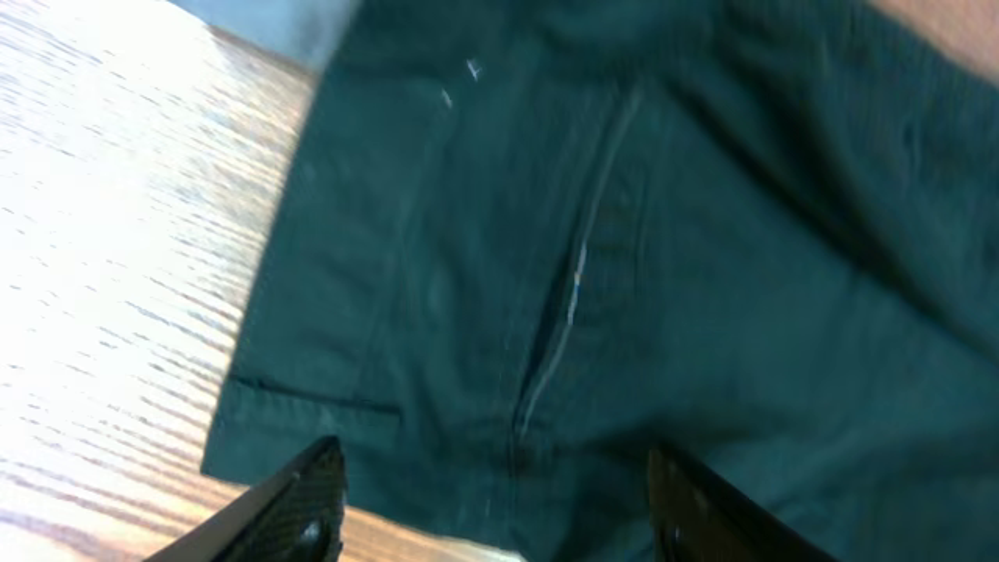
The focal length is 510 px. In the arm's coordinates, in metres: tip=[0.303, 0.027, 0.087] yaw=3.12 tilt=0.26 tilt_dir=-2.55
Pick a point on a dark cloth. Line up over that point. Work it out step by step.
Dark cloth: at (625, 281)
Going straight down, the gripper lands at: (440, 293)
Error right in the image: about 0.074 m
Error up in the image: about 0.000 m
Image right, in the arm's axes = (cos(yaw), sin(yaw)) = (cos(3.12), sin(3.12)) = (-1.000, 0.022)
Image up, in the arm's axes = (-sin(yaw), cos(yaw)) = (-0.022, -1.000)
Move = error right * image right + error up * image up = 0.074 * (-1.000, 0.022) + 0.000 * (-0.022, -1.000) = (-0.074, 0.002) m
New position = tip + move = (0.303, 0.027) + (-0.074, 0.002) = (0.229, 0.029) m
Distance to move = sqrt((-0.074)^2 + 0.002^2) = 0.074 m
Lined up already (within 0.02 m)? 0.074 >= 0.02, so no
